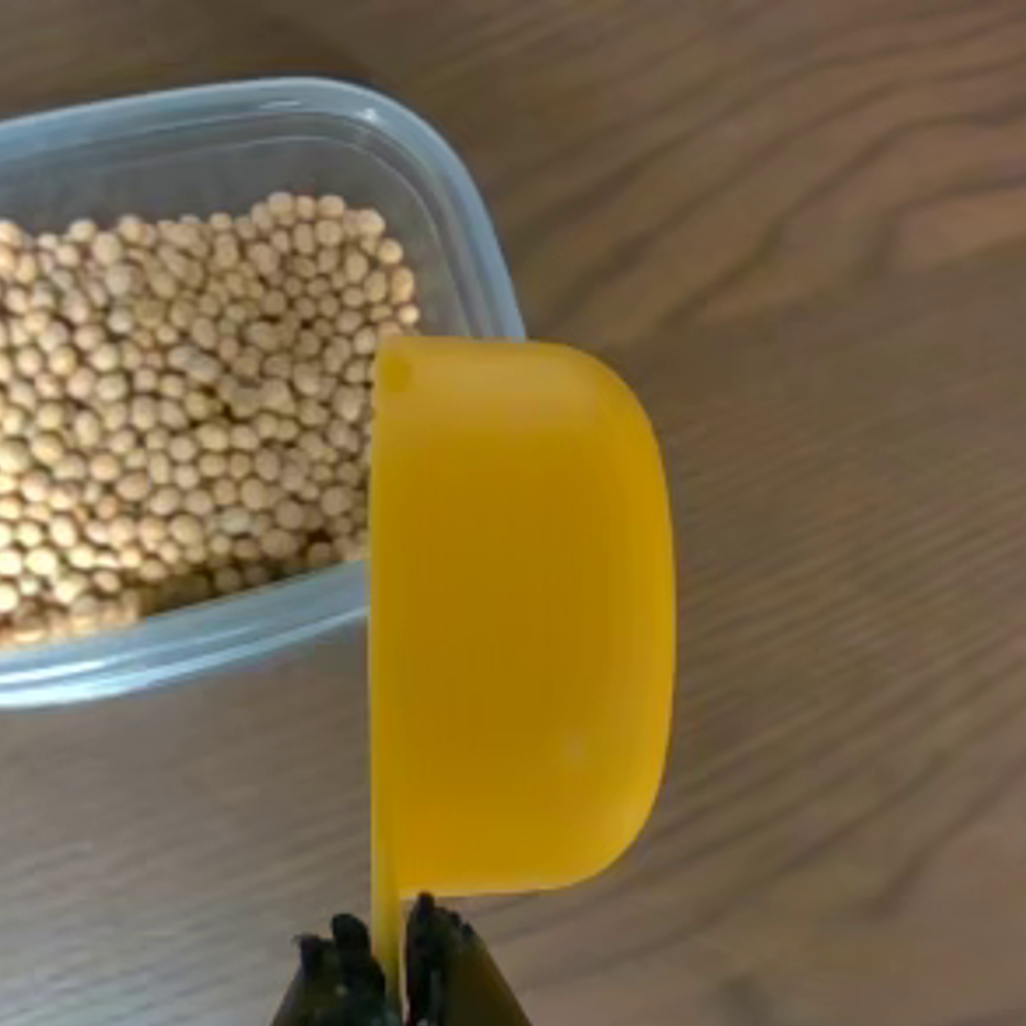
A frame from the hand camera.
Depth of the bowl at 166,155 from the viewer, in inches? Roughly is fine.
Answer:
10
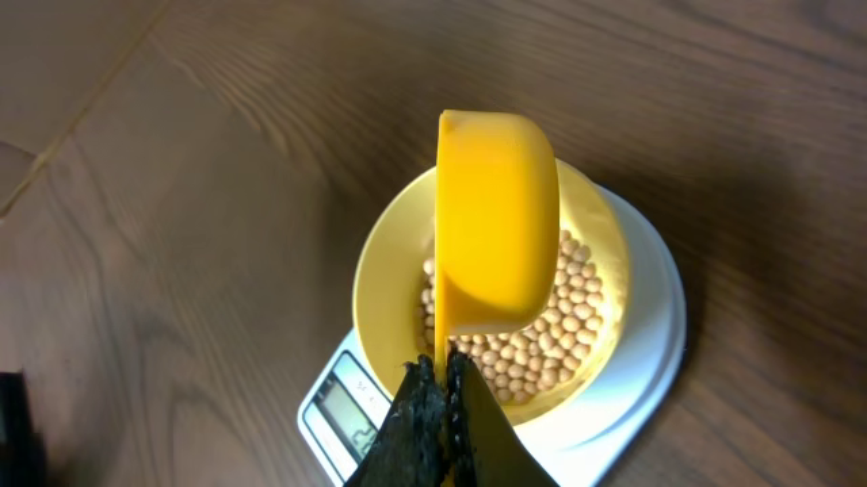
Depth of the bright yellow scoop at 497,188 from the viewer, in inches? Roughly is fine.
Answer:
4
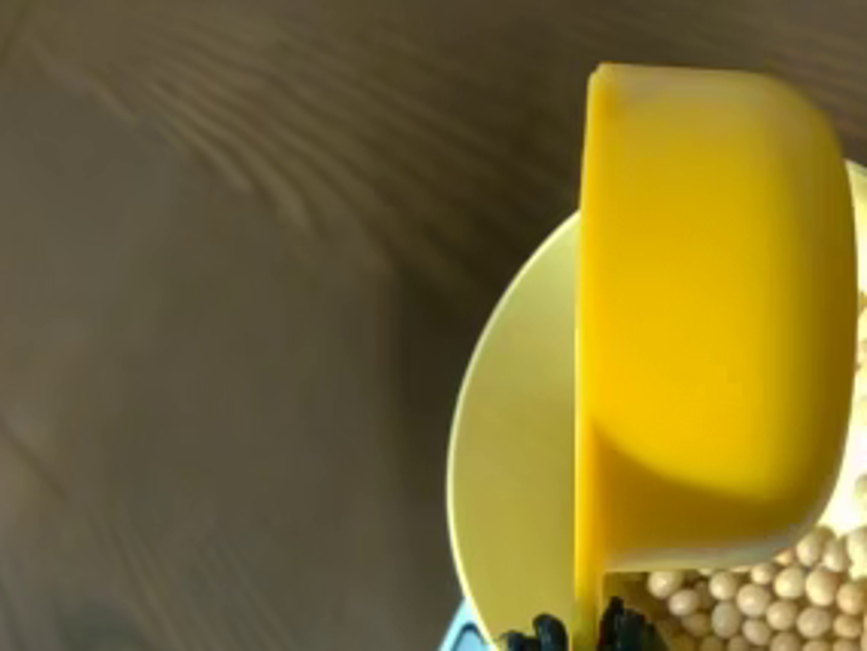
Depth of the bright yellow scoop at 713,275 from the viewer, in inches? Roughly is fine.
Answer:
4
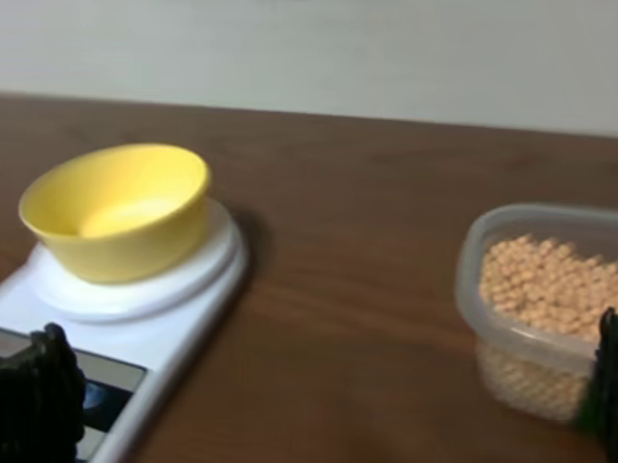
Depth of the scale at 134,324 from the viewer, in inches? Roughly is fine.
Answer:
12
